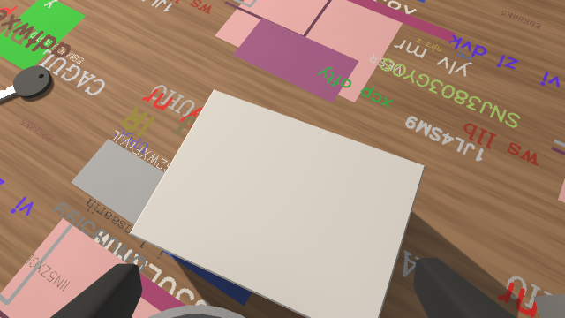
> Tell the distance of the fingers tips to pixel (453, 89). Tell me briefly.
I'd put it at 21.5 cm.
> What horizontal-and-vertical displacement aligns the gripper with the key? Reply in plain English.
19.1 cm to the left and 4.0 cm up in the tool frame.
> If I want the jaws centered on pixel (47, 302) vertically in the wrist view, how far up or down do I go? Tell me briefly.
That's 8.0 cm down, gripper frame.
> In this picture, pixel (47, 302) is left of the gripper or right? Tell me briefly.
left
> Which way, and how far, should the hand shift sideways to be centered on the box @ (284, 209)? Tell me briefly.
I'd say 0.4 cm to the right.
> Gripper needs to go left or right to reach pixel (180, 311)? Tell me briefly.
It's left for pixel (180, 311).
> Based on the hand-eye camera, up or down to aim at pixel (180, 311)? Tell me briefly.
Needs to go down.
